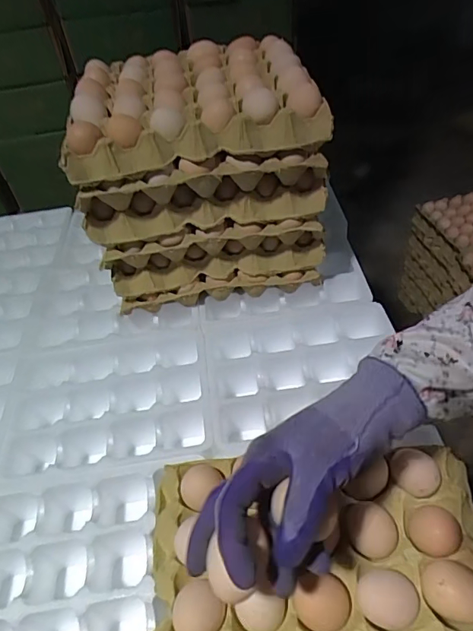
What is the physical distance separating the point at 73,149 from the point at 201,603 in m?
0.437

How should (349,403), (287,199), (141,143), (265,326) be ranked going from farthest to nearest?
(265,326) → (287,199) → (141,143) → (349,403)

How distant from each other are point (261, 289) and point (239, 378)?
5.22 inches

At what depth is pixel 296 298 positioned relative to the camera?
0.664m

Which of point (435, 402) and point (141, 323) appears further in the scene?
point (141, 323)

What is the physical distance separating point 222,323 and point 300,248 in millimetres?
150

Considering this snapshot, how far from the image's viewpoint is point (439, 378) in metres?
0.299

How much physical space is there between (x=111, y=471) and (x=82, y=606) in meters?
0.125

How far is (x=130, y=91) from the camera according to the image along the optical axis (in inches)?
20.92

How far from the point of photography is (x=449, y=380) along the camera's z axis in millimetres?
298

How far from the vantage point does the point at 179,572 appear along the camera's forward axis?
1.208 feet

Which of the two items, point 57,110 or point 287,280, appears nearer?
point 287,280

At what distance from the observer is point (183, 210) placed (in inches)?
21.59

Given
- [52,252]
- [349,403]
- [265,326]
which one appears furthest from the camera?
[52,252]

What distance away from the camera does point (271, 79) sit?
1.786 ft

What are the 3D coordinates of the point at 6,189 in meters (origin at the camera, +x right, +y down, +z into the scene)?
(-0.479, -0.262, 0.951)

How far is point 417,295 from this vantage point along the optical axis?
1.867 m

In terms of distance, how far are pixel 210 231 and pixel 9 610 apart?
1.417 ft

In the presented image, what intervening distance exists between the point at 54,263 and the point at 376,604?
67.2 cm

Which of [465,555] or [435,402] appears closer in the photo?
[435,402]

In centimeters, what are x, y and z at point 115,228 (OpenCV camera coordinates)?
(-14.3, -10.3, 54.1)

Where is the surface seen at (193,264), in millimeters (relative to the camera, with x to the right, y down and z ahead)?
(-58, -69, 614)

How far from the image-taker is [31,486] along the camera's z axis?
1.594 feet
